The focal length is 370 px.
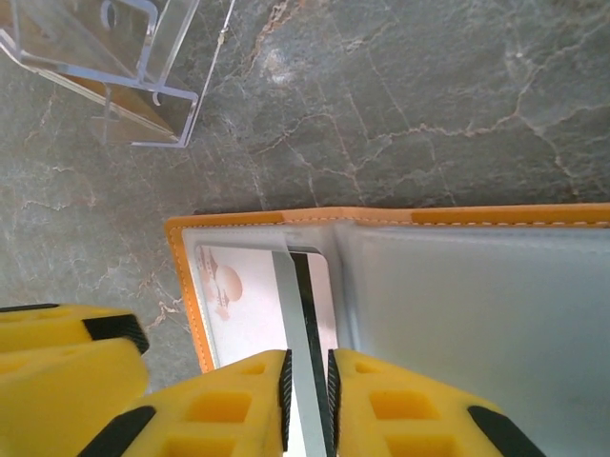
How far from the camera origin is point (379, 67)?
88 mm

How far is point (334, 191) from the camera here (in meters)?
0.105

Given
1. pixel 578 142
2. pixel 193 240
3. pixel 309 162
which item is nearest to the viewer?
pixel 578 142

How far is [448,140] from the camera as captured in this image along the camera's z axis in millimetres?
84

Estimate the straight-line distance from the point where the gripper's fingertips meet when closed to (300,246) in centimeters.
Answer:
3.1

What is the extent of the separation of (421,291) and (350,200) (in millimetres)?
31

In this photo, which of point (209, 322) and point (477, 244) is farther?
point (209, 322)

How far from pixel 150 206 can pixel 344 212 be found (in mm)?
97

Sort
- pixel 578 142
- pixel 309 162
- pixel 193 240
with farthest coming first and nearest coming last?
pixel 193 240 > pixel 309 162 > pixel 578 142

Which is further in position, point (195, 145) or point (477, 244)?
point (195, 145)

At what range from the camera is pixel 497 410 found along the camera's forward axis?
62 millimetres

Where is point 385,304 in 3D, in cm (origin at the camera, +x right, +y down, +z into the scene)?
(2.0, 2.0, 9.6)

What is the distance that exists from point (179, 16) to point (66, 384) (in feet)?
0.361

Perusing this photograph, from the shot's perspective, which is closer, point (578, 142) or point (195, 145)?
point (578, 142)

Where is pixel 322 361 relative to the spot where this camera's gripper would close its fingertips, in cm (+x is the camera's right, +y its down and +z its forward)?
(0.4, 0.4, 1.5)

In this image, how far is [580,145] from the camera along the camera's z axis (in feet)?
0.232

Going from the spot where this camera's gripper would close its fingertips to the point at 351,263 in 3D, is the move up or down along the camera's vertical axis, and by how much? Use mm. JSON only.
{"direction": "up", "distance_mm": 25}

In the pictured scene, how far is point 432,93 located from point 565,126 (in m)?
0.027

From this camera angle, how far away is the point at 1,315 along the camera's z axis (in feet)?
0.410

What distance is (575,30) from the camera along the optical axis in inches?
2.63

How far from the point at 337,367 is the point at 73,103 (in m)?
0.174

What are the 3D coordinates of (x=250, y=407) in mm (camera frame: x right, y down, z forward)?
(-10, 32, 64)

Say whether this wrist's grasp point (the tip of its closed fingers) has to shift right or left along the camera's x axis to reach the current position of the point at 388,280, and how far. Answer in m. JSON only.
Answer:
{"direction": "right", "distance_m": 0.020}

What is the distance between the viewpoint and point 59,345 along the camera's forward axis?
11.8cm

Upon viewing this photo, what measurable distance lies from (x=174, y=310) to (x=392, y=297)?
11.5 centimetres

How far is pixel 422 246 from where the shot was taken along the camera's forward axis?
0.284 feet

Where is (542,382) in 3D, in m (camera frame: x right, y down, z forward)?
(0.050, 0.034, 0.079)
